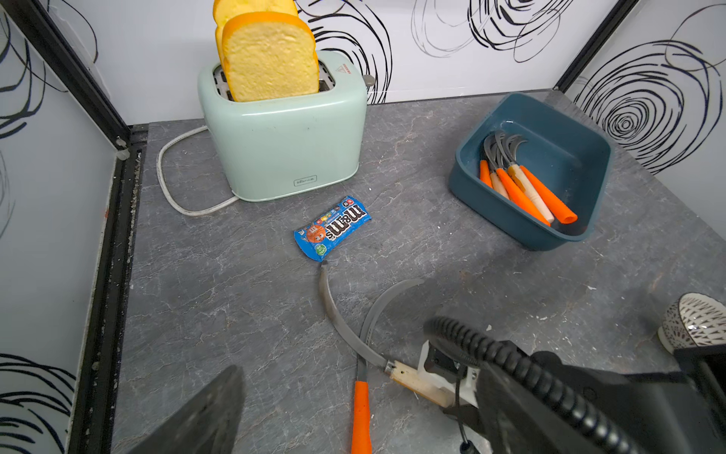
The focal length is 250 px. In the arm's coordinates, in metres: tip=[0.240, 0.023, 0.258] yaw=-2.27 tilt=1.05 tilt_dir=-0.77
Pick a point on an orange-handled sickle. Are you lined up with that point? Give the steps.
Orange-handled sickle: at (359, 424)
Going straight down, the gripper lands at: (333, 395)
Error right in the image ≈ 0.030 m
Error up in the image ≈ -0.026 m
Image right, in the arm's axes = (cos(yaw), sin(yaw)) = (cos(-2.27), sin(-2.27)) = (-0.644, -0.765)
Image up, in the arm's axes = (-sin(yaw), cos(yaw)) = (0.765, -0.644)
Move = error right × image right + error up × image up = 0.030 × (-0.644, -0.765) + (-0.026) × (0.765, -0.644) = (-0.039, -0.006) m
Target = tip + move = (0.240, 0.023) + (-0.039, -0.006) = (0.201, 0.017) m
Length of the move = √((-0.039)² + (-0.006)²) = 0.039 m
Lined up (within 0.02 m)? 0.039 ≥ 0.02, so no
